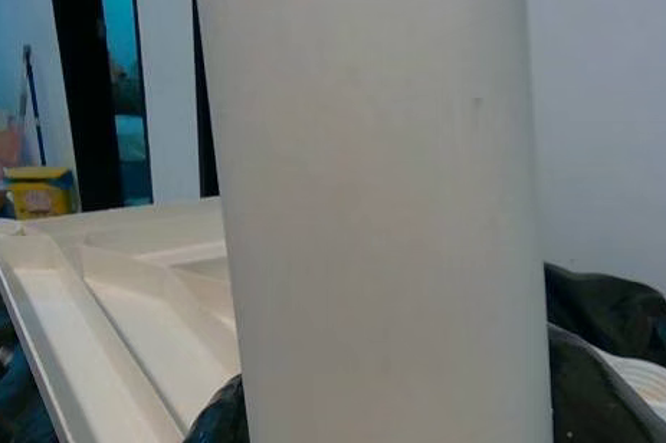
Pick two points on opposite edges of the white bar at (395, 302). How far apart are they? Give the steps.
True size: about 3.4 cm
Opposite edges: (237, 313), (542, 293)
Apparent size = sqrt((542 - 237)^2 + (313 - 293)^2) = 306 px
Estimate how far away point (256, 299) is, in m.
0.06
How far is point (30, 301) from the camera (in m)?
0.46
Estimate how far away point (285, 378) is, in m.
0.06
